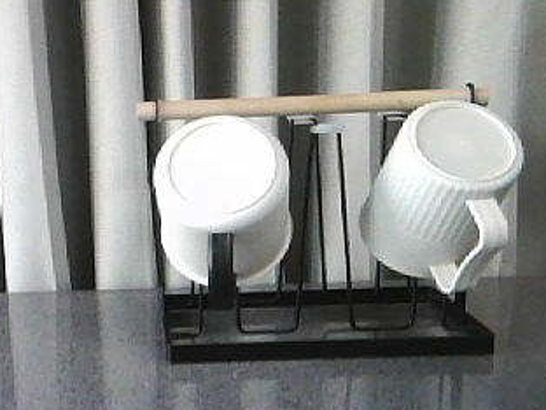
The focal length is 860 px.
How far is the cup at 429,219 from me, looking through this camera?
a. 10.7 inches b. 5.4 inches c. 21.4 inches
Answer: c
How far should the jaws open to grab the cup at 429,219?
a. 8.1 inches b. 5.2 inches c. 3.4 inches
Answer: c
